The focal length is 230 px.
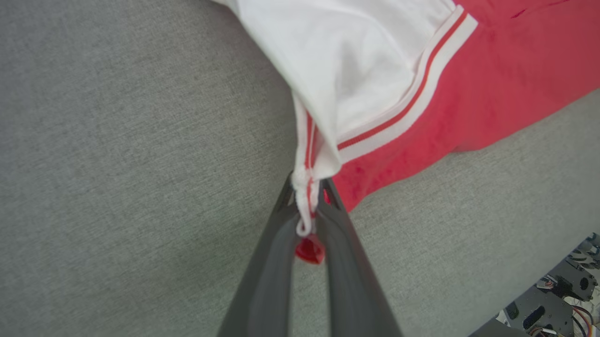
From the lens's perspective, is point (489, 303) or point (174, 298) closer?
point (174, 298)

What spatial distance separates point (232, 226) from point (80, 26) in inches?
5.59

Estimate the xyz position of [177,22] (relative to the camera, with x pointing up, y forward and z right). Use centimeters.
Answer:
(7.8, 12.8, -7.0)

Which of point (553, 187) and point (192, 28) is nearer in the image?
point (192, 28)

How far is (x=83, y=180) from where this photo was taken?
11.8 cm

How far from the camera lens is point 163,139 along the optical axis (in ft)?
0.406

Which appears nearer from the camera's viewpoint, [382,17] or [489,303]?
[382,17]

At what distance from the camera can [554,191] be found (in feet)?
0.561

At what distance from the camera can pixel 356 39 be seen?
127 mm

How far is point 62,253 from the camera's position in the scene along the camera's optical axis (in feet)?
0.379

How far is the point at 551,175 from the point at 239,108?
237mm

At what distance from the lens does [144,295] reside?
12.1cm

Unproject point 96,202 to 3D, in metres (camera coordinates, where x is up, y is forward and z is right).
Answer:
(-0.023, 0.118, -0.109)

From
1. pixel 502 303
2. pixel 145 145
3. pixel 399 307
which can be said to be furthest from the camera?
pixel 502 303

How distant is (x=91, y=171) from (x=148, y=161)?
30mm

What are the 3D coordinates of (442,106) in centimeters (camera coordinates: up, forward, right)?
(3.3, 14.4, 9.0)

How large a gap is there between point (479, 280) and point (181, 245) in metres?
0.205

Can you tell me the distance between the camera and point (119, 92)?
4.80 inches

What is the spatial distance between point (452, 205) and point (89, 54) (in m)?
0.239

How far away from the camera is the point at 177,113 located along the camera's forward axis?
12.5 cm

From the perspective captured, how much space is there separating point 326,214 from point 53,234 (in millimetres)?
148

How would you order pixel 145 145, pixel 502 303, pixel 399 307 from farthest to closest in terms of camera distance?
1. pixel 502 303
2. pixel 399 307
3. pixel 145 145

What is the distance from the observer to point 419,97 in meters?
0.134
